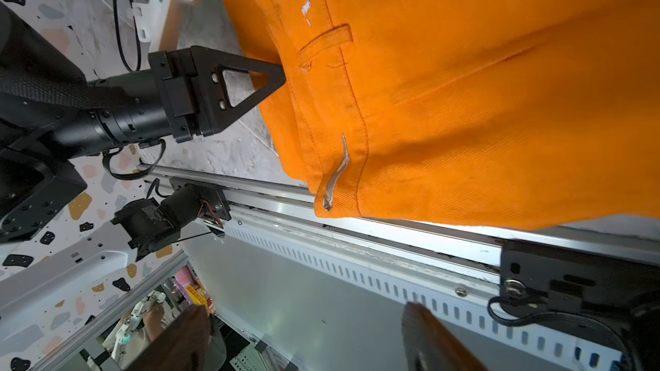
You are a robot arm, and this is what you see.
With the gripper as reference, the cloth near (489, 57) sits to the right.
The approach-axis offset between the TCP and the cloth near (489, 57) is 0.099m.
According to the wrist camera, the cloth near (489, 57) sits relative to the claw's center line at 0.073m up.
